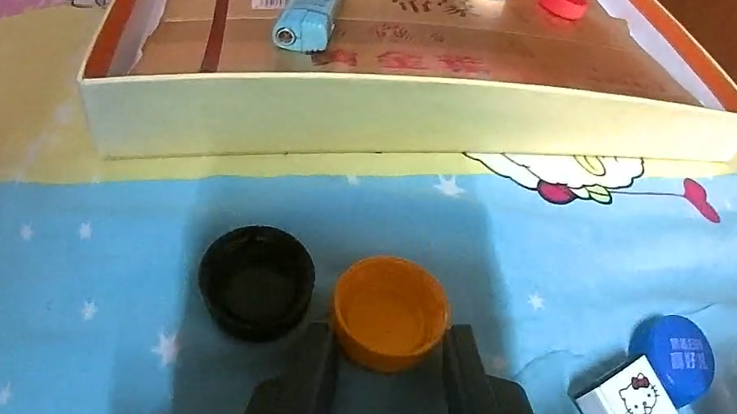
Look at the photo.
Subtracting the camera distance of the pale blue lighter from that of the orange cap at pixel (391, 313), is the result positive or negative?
negative
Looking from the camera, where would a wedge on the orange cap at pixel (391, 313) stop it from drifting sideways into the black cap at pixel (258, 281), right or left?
left
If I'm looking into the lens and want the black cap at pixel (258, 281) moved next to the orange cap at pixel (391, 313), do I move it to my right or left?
left
